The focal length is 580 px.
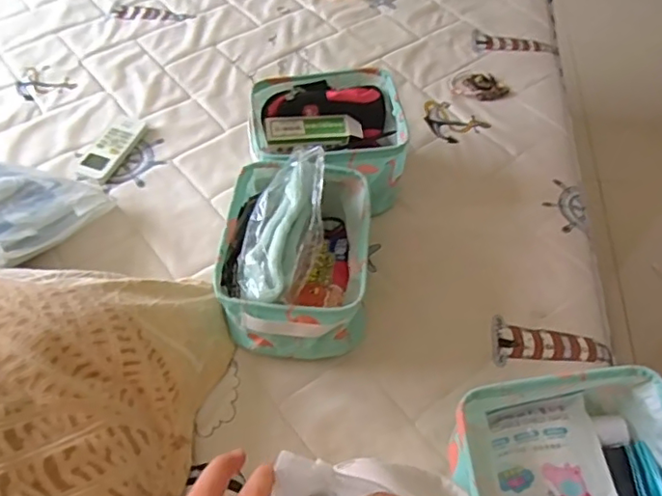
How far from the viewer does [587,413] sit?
0.610 metres

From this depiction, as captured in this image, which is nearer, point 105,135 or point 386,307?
point 386,307

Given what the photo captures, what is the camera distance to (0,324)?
0.556m

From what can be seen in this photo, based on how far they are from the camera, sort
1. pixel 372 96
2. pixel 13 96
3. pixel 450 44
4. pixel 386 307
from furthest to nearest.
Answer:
1. pixel 450 44
2. pixel 13 96
3. pixel 372 96
4. pixel 386 307

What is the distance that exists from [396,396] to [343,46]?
0.653m

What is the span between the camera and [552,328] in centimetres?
72.1

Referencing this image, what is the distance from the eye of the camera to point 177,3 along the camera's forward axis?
1.137 m

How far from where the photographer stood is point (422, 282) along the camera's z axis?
76.9 cm

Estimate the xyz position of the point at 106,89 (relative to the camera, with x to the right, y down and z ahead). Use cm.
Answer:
(-37.8, -26.7, 98.0)

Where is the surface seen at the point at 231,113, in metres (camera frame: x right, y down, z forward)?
(-0.163, -0.220, 0.951)

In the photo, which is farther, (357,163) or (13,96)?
(13,96)

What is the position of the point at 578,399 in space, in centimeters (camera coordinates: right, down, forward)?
(26.3, 16.1, 61.8)

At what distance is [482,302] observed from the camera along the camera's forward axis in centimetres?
74.9

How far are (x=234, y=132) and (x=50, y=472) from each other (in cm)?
57.6

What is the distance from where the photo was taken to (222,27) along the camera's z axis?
3.580 feet

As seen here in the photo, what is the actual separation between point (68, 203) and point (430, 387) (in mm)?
514

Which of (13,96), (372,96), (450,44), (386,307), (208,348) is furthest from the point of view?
(450,44)

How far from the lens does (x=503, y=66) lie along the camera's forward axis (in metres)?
1.026

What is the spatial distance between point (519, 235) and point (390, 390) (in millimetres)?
297

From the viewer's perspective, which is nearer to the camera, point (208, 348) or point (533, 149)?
point (208, 348)

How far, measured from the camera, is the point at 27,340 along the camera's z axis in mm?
547

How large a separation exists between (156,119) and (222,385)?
0.476 m

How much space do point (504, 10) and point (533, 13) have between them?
0.054 metres
